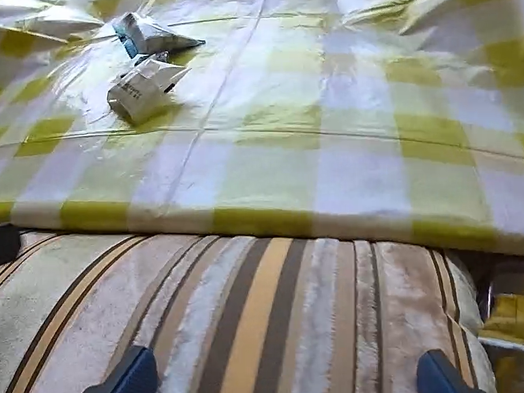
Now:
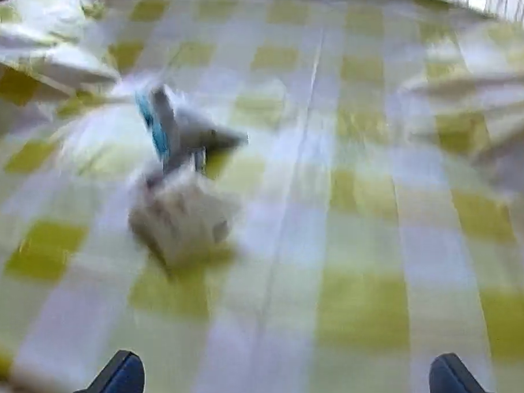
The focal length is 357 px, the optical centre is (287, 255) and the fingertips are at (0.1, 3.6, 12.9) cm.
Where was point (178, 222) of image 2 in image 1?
[139, 87]
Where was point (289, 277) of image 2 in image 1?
[222, 111]
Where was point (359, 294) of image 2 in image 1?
[278, 117]
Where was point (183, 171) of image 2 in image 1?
[146, 60]
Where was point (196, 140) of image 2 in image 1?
[160, 44]
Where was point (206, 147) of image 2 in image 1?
[169, 49]
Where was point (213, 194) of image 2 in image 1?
[167, 68]
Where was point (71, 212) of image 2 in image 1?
[65, 110]
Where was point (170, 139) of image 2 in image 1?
[138, 46]
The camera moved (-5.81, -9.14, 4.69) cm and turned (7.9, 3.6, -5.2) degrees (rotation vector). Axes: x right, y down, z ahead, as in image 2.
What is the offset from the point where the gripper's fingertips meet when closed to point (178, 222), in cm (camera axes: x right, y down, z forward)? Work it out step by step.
In image 1: (139, 87)
Lens distortion: too large to triangulate
Depth ≈ 21.1 cm
Right of the camera ≈ -6.7 cm
Down from the camera ≈ -2.0 cm
From the fingertips = (right, down, depth) − fingertips = (-6.7, -2.0, 21.1) − (0.1, 3.6, 12.9) = (-6.8, -5.6, 8.2) cm
Between the fingers? no
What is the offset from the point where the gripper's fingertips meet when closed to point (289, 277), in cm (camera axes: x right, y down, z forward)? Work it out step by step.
In image 1: (222, 111)
Lens distortion: too large to triangulate
Depth ≈ 21.6 cm
Right of the camera = (x − centre x) × depth / focal length = (289 − 287) × 21.6 / 357 = 0.1 cm
Down from the camera = (y − centre y) × depth / focal length = (277 − 255) × 21.6 / 357 = 1.3 cm
From the fingertips = (right, down, depth) − fingertips = (0.1, 1.3, 21.6) − (0.1, 3.6, 12.9) = (0.0, -2.3, 8.7) cm
Between the fingers? no
